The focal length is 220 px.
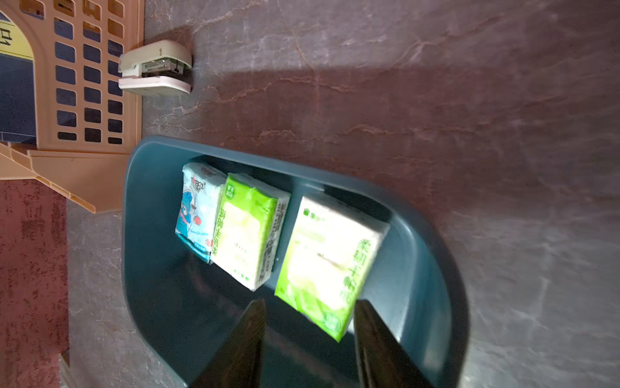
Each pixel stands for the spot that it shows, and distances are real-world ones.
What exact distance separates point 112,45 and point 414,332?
392mm

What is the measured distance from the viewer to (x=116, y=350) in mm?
370

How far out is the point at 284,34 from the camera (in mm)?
176

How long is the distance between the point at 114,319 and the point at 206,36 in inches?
17.35

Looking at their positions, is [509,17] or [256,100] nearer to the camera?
[509,17]

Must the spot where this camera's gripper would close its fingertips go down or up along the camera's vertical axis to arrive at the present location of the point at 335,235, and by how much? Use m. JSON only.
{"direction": "up", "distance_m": 0.025}

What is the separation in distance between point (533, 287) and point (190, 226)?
0.776ft

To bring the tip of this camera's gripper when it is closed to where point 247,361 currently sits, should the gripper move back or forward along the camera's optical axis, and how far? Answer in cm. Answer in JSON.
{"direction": "back", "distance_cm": 2.0}

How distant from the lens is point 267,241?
165mm

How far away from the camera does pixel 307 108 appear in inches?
6.71

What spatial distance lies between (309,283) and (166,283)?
0.166m

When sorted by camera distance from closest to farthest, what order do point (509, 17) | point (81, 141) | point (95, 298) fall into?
point (509, 17) → point (81, 141) → point (95, 298)

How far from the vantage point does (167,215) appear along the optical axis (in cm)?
21.3

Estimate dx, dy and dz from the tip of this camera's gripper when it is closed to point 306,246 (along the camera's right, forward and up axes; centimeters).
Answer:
(0.0, 4.7, 1.6)

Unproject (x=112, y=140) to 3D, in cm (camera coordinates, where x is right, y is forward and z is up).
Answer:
(-23.7, 26.6, 5.6)

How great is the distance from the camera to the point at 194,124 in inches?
9.32

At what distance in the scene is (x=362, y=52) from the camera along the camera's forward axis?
0.485 ft

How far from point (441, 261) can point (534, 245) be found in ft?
0.265

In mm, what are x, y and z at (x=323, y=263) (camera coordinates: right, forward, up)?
(11, 137, -43)

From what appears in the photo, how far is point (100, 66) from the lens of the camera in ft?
0.801

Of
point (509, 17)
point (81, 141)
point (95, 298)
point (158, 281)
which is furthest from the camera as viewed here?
point (95, 298)

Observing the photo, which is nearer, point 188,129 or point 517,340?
point 517,340

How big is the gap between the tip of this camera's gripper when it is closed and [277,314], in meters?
0.114

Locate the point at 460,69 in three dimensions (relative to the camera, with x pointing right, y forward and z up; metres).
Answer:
(0.088, 0.123, 0.064)

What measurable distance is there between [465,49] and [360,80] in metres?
0.059

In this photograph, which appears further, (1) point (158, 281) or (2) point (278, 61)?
(1) point (158, 281)

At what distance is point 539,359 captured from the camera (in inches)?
4.51
